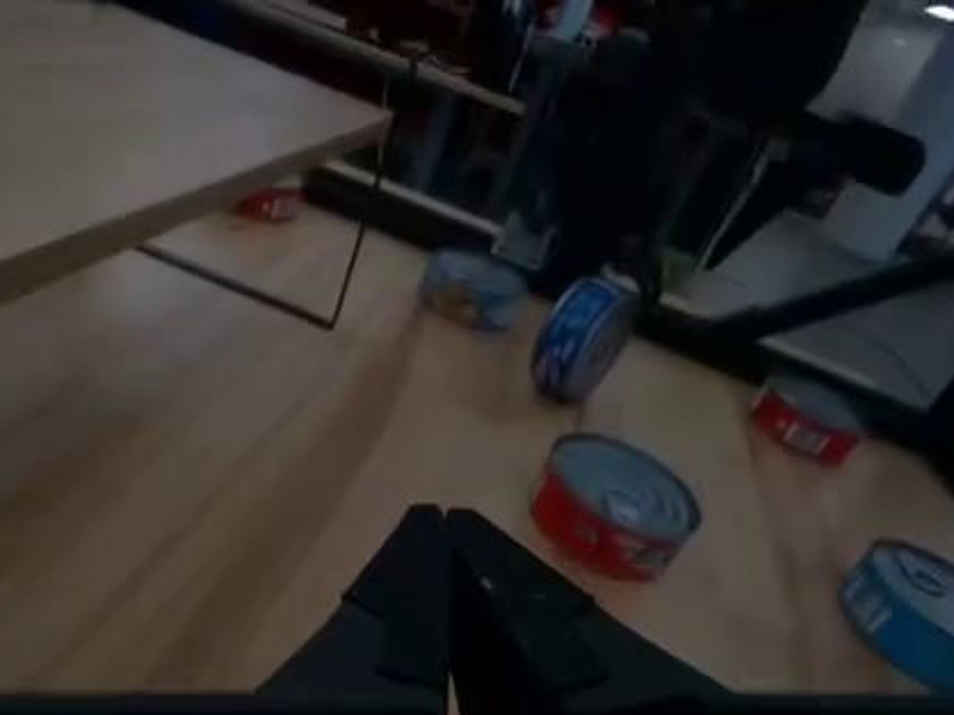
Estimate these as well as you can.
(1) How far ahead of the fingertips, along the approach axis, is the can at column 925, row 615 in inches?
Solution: 8.8
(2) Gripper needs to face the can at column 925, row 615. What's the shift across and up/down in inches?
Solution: right 10.5 and down 6.7
